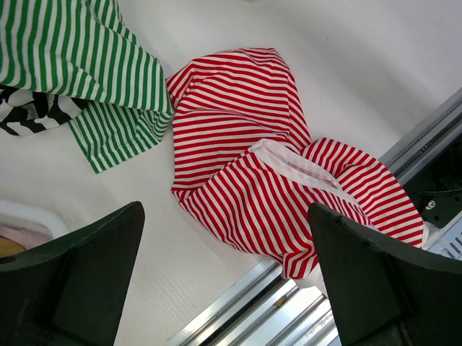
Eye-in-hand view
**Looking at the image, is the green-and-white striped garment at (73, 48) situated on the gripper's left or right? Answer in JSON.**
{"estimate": "left"}

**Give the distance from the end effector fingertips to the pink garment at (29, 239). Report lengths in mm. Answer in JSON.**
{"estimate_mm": 301}

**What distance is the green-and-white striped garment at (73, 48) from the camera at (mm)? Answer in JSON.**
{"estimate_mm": 295}

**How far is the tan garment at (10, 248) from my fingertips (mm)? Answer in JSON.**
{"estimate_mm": 295}

